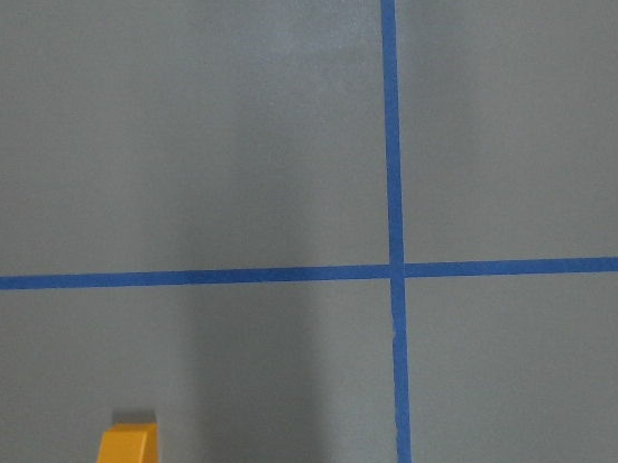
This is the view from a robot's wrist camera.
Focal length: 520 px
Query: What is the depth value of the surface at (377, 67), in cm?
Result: 36.7 cm
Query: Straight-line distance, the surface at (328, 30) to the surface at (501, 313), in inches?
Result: 9.2 in
